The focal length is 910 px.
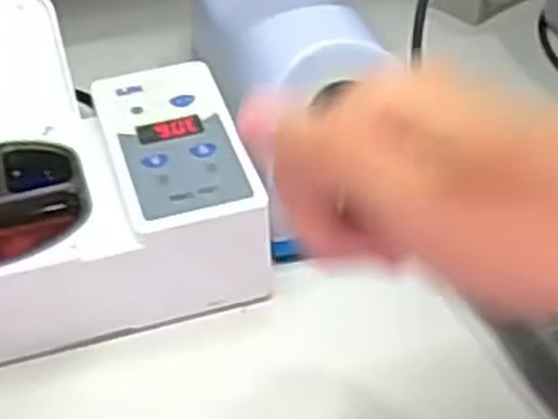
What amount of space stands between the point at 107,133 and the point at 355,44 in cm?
12.3

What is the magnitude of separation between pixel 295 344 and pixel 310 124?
0.528 ft

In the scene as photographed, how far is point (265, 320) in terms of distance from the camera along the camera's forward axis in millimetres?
414

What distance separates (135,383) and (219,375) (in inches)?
1.41

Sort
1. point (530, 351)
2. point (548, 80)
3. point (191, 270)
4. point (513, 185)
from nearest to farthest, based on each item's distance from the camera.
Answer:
point (513, 185) < point (530, 351) < point (191, 270) < point (548, 80)

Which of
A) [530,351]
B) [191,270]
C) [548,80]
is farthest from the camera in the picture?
[548,80]

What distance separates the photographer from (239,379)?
391 millimetres

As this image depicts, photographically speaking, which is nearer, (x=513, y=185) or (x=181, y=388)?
(x=513, y=185)

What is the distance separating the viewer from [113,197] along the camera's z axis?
0.402 m

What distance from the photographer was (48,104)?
494 millimetres

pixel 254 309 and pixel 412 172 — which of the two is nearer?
pixel 412 172

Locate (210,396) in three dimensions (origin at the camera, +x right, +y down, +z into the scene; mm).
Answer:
(-29, 79, 385)

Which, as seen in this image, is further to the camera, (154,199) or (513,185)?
(154,199)

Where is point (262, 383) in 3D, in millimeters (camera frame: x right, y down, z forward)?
(-7, 74, 389)

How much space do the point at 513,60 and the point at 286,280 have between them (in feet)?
0.776

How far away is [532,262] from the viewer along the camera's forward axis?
0.813ft

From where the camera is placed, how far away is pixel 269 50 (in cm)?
45.7

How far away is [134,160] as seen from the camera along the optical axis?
0.412 metres

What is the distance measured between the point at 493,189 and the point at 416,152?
0.022m

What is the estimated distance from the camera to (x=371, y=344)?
0.396 meters

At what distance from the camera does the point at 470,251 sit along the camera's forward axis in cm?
25.2

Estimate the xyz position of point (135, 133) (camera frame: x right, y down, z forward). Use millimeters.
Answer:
(-67, -36, 425)

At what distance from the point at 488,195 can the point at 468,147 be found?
0.045 ft
